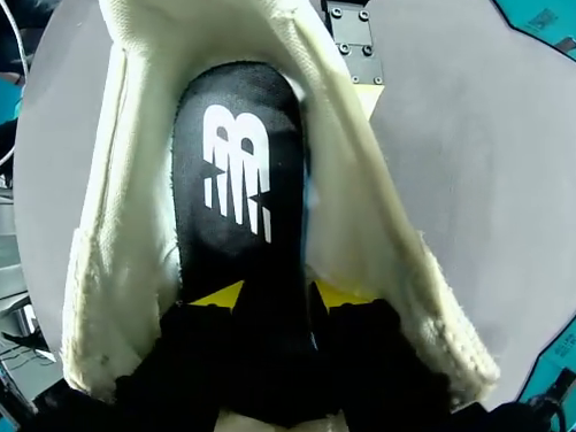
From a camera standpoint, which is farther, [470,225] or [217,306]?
[470,225]

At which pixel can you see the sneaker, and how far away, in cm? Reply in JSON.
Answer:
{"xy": [127, 159], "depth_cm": 6.3}

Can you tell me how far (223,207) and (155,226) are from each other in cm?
3.3

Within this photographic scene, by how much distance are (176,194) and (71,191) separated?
0.130 meters

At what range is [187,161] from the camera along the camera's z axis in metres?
0.106

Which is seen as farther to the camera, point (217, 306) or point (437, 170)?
point (437, 170)

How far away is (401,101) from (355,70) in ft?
0.197

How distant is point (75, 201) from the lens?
14.3cm

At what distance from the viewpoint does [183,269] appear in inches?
4.50

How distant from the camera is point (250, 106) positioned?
0.338 feet

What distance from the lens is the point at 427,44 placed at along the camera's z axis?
0.126 metres

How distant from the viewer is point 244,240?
113mm

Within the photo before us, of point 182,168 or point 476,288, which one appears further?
point 476,288

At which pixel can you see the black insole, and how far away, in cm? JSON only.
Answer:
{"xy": [240, 171], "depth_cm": 10.8}

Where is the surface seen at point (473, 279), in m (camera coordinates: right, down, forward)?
(0.133, 0.049, 0.134)

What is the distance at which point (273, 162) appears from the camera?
10.8 centimetres

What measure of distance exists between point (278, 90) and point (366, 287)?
9.4cm

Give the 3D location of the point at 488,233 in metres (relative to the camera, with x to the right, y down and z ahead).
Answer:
(0.144, 0.017, 0.132)

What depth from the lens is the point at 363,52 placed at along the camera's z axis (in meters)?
0.089
